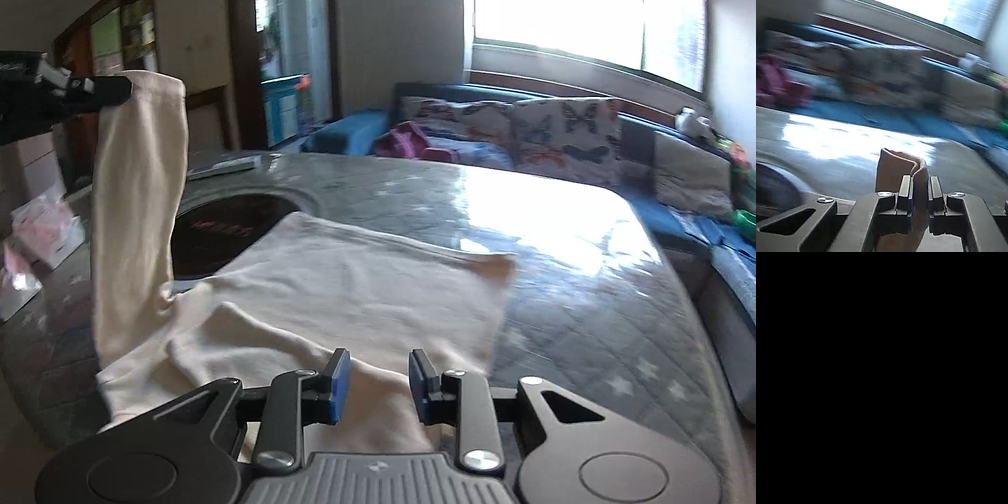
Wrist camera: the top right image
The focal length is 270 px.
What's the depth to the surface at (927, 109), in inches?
85.9 inches
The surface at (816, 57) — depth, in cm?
178.6 centimetres
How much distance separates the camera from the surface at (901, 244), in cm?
14.5 centimetres
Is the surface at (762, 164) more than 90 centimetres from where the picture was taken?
no
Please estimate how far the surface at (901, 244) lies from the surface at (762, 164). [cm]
38.6 centimetres
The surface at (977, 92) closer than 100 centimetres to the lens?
no
